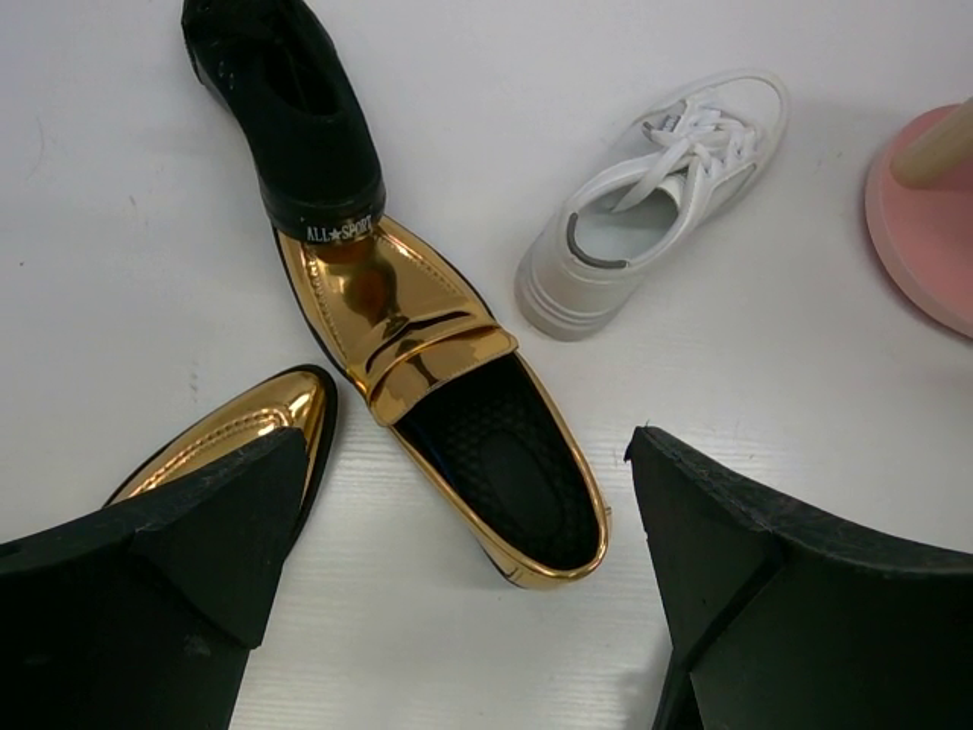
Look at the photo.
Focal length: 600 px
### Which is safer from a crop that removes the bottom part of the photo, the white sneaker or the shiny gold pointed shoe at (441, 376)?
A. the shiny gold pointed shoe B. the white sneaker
B

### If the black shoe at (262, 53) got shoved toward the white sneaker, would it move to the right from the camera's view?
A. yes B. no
A

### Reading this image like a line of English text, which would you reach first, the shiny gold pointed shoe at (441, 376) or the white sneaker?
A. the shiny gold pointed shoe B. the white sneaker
A

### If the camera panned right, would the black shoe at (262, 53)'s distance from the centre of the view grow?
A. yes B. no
A

